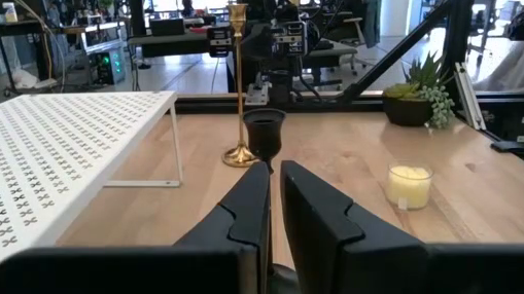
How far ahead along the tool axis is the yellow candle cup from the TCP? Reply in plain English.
The forward distance from the fingertips along the gripper's pointing direction to the yellow candle cup is 24.8 cm.

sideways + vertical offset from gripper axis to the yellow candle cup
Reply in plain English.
For a straight-on approach to the yellow candle cup, shift the end effector 19.0 cm right and 15.0 cm down.

